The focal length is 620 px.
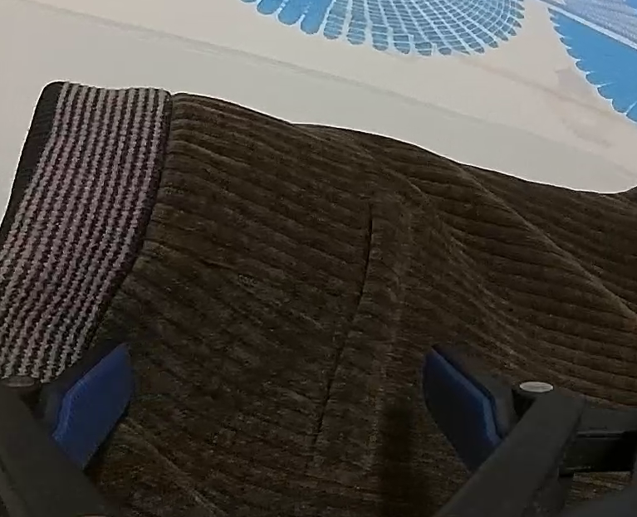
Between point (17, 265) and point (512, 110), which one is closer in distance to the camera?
point (17, 265)

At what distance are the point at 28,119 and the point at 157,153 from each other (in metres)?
0.106

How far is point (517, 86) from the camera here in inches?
14.53

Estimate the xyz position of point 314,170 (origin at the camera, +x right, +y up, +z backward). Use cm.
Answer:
(-0.1, 2.9, -20.5)

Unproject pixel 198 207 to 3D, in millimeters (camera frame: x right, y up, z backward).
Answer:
(-35, 15, -180)

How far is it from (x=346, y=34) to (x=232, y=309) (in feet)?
0.753

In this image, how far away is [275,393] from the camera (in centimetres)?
17.4

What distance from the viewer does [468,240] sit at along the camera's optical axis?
0.736 ft

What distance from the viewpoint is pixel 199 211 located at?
0.180 meters

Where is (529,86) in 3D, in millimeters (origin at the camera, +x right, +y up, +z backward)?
(138, 109, -373)

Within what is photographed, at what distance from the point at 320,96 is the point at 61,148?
6.43 inches

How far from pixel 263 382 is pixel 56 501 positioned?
109 millimetres

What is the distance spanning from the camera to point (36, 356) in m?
0.143

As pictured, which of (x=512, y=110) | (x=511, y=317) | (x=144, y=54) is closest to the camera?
(x=511, y=317)

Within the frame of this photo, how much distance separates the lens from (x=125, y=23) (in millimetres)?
302

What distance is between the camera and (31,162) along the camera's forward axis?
17.2cm

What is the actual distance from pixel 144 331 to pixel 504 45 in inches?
13.21

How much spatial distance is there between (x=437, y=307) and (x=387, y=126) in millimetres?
136

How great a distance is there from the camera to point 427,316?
201 millimetres

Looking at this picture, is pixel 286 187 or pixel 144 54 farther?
pixel 144 54

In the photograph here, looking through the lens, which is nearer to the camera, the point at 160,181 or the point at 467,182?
the point at 160,181

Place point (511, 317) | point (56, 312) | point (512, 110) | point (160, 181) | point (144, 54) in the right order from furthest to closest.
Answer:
1. point (512, 110)
2. point (144, 54)
3. point (511, 317)
4. point (160, 181)
5. point (56, 312)

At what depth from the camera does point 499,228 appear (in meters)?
0.226
